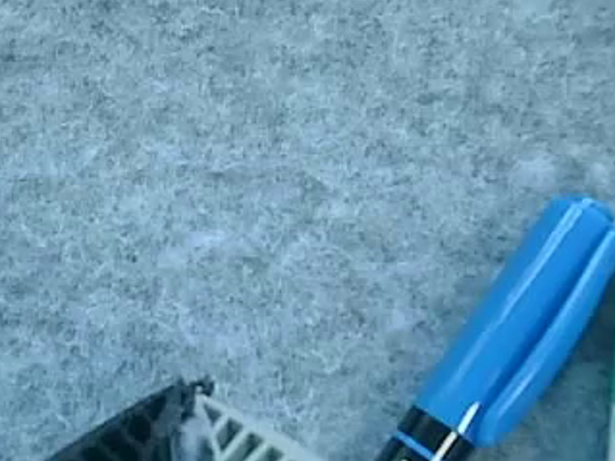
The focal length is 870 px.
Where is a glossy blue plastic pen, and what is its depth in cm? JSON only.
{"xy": [504, 336], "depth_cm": 12.2}
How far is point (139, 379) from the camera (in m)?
0.146
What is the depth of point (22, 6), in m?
0.175
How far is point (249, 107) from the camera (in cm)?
15.8
